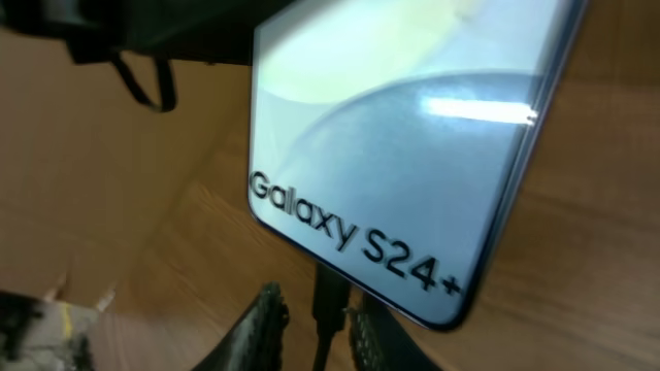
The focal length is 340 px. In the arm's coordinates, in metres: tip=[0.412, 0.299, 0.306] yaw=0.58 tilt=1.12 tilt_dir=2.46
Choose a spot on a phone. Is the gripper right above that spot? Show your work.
Phone: pixel (404, 83)
Where the gripper would land: below the image
Offset right in the image ≈ 0.041 m
Offset up in the image ≈ 0.028 m
Image right, in the arm's axes = (cos(yaw), sin(yaw)) = (cos(0.58), sin(0.58)) = (0.836, 0.548)
Image up, in the arm's axes = (-sin(yaw), cos(yaw)) = (-0.548, 0.836)
Move = offset right * image right + offset up * image up = 0.041 * (0.836, 0.548) + 0.028 * (-0.548, 0.836) = (0.019, 0.046) m
Goal = tip + move = (0.412, 0.299) + (0.019, 0.046) = (0.431, 0.345) m
Length of the move = sqrt(0.019^2 + 0.046^2) = 0.050 m
Lined up (within 0.02 m)? 0.050 >= 0.02, so no
